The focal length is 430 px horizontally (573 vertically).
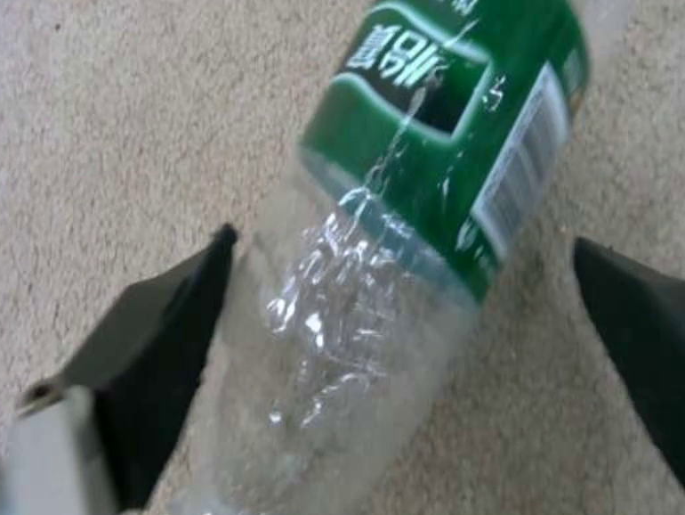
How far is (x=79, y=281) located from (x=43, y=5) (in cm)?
14.0

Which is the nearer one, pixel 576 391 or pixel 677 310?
pixel 677 310

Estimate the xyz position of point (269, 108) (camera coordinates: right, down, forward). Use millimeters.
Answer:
(-31, -47, 188)

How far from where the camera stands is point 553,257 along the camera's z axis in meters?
0.135

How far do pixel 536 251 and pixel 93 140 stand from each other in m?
0.198

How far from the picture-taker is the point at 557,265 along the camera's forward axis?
134mm

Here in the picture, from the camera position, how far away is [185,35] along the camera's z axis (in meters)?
0.216

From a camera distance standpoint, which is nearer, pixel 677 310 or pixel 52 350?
pixel 677 310

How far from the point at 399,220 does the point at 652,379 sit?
0.060 metres

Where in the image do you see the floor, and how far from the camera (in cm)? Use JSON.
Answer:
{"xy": [77, 103], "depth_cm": 22.3}

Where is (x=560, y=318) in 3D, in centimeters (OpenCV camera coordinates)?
(6.7, 1.4, 13.0)

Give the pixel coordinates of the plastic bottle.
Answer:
(408, 210)

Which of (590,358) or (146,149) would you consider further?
(146,149)

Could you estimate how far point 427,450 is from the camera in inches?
5.12

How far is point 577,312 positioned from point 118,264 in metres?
0.175

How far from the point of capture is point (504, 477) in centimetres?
12.2

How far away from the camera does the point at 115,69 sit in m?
0.223

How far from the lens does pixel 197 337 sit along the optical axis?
10.4 centimetres

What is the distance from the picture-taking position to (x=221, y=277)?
117 mm
